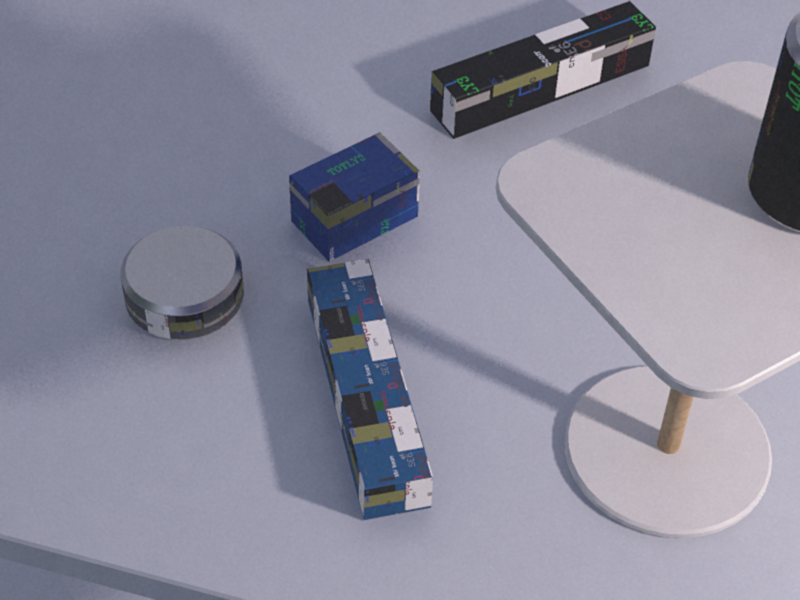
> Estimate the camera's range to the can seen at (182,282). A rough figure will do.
1.06 m.
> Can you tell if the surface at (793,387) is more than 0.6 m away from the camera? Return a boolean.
True
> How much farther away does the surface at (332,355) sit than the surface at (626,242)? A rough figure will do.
0.19 m.
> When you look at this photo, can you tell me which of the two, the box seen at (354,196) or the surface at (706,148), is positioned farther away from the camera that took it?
The box seen at (354,196).
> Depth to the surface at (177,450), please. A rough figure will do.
1.01 m.
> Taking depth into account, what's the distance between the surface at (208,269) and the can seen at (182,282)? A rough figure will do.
0.02 m.
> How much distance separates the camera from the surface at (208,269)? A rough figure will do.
1.07 m.
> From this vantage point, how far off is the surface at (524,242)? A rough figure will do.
1.14 m.
